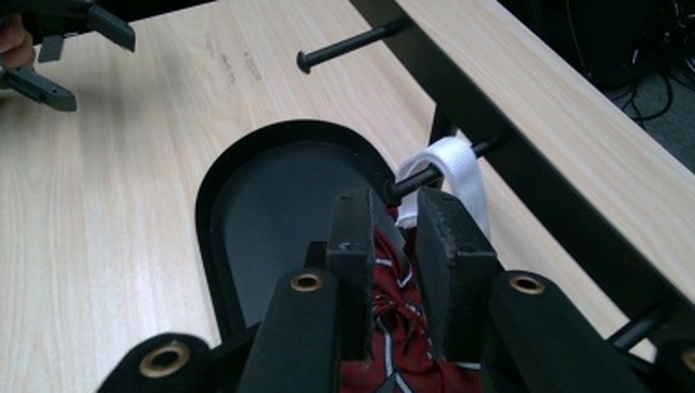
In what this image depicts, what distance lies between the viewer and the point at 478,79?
40.9 centimetres

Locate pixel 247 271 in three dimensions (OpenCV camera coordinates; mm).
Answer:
(-75, 57, 303)

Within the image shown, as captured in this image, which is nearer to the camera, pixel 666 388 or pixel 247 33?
pixel 666 388

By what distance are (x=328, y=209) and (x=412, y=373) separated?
0.458 feet

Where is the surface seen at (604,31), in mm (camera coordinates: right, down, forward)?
(815, -522, 1227)

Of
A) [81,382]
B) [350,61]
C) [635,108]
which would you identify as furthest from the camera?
[635,108]

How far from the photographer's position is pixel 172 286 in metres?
0.302

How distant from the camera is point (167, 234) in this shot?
32.5 centimetres

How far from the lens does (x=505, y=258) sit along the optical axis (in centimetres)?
30.4

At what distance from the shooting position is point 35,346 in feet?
0.923

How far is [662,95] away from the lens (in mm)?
1368

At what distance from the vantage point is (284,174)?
34.9 centimetres

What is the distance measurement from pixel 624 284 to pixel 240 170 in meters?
0.300

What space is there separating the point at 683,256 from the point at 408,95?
0.265 metres

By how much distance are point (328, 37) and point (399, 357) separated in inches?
13.90

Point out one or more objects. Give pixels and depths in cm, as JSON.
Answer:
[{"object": "red striped cloth", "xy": [397, 355], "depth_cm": 25.8}]

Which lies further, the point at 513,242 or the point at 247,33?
the point at 247,33

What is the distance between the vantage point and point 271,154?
35.8cm
